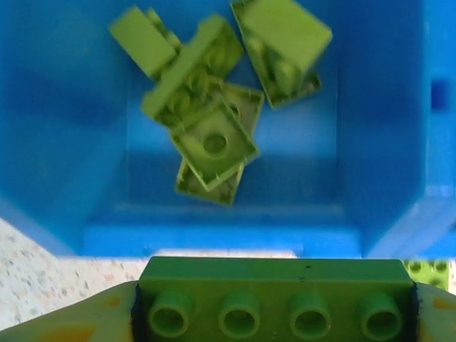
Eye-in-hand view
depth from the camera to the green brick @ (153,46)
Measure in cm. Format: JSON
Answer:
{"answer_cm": 18.7}
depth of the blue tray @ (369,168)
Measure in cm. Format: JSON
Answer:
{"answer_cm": 16.5}
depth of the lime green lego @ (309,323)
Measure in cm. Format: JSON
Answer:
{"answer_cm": 8.2}
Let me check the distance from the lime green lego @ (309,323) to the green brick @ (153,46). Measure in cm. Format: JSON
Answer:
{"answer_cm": 16.0}
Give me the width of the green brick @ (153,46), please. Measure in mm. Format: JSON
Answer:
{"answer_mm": 24}
